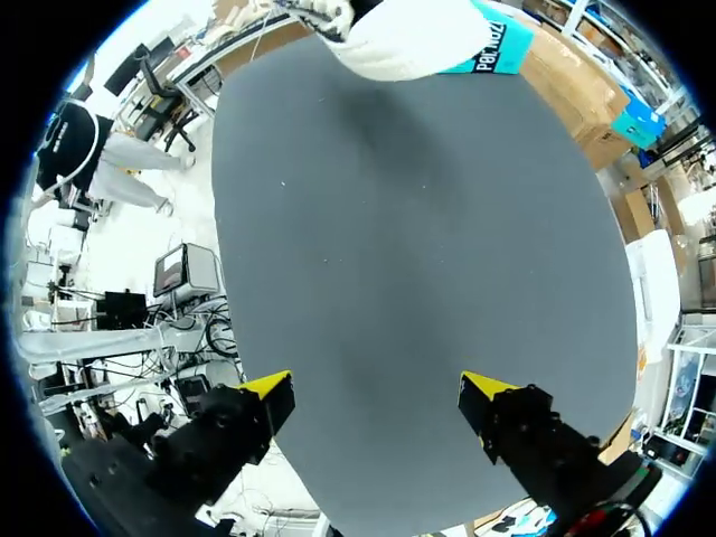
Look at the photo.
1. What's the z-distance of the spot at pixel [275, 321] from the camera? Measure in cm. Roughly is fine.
about 29 cm
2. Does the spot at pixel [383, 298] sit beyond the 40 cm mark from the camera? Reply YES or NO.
NO
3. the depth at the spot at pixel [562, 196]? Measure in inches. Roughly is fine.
about 11 in
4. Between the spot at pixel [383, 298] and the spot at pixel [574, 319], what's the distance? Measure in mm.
about 294 mm
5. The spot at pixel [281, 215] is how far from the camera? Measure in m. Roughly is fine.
about 0.30 m
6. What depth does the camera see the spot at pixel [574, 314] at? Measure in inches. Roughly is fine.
about 10 in
